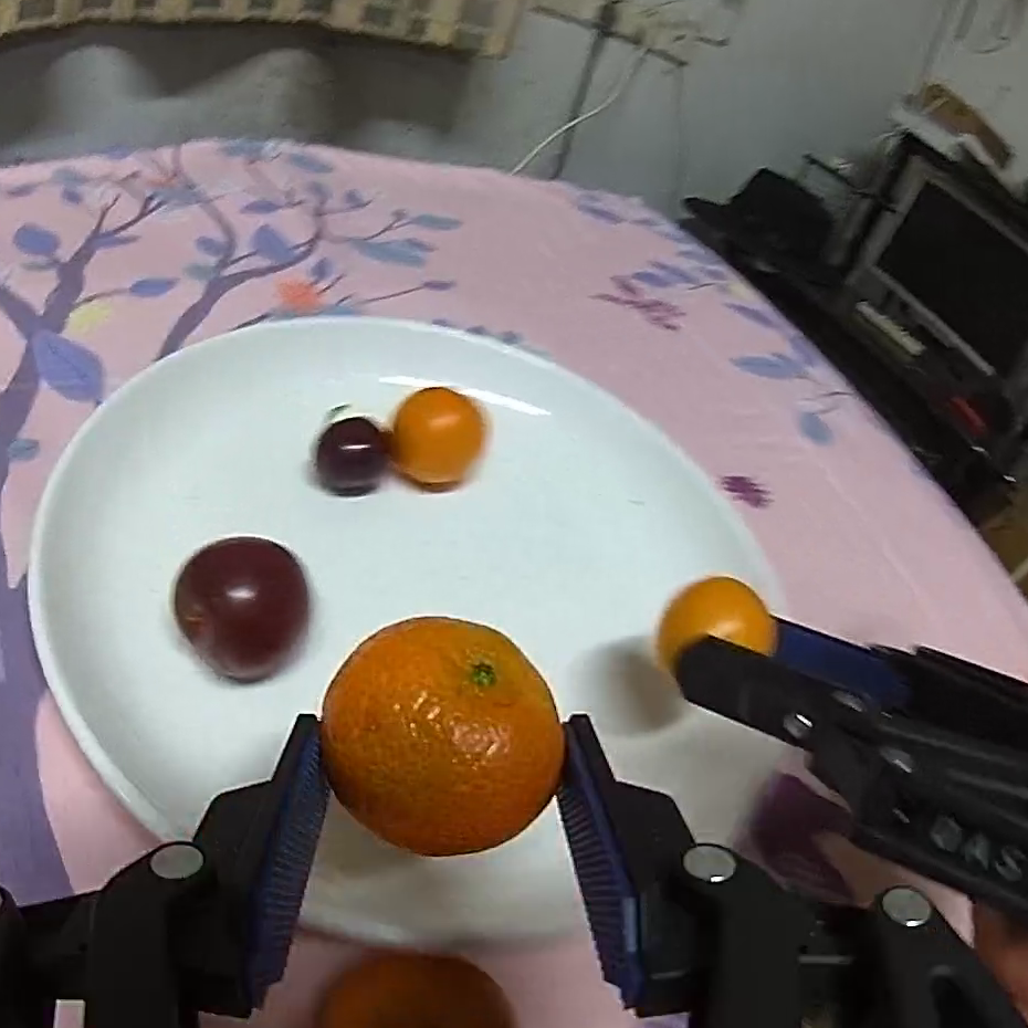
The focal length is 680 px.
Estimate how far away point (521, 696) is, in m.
0.109
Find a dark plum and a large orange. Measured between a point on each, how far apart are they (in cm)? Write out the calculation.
Dark plum: pixel (238, 590), depth ≈ 17.2 cm
Large orange: pixel (440, 725), depth ≈ 10.2 cm
Gap in the image plane ≈ 5.6 cm
Depth gap = 17.2 − 10.2 = 7.0 cm
Total distance = √(gap in the image plane² + depth gap²) = √(5.6² + 7.0²) = 9.0 cm
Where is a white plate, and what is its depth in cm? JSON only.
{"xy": [581, 521], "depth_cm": 28.1}
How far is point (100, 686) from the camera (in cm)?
15.9
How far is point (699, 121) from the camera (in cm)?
103.0
